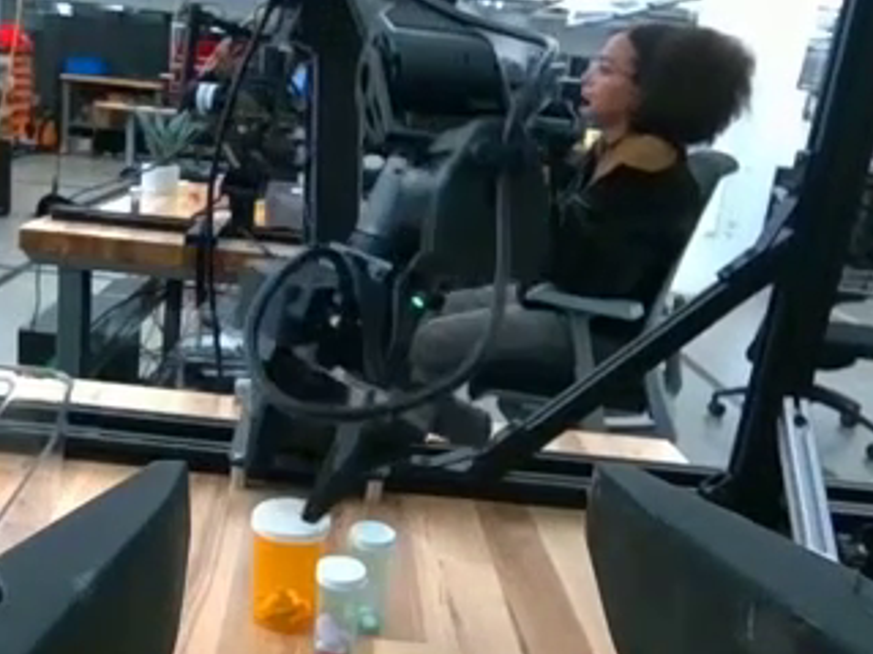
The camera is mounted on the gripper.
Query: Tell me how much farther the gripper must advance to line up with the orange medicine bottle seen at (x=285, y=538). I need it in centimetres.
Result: About 33.9 cm along the axis.
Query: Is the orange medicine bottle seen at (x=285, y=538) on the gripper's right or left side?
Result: Left, no doubt.
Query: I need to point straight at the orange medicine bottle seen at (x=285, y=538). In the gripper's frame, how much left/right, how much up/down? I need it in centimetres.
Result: Shift 3.4 cm to the left and 21.4 cm down.
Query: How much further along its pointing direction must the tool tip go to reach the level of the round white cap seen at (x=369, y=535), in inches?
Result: 13.7 in or so.
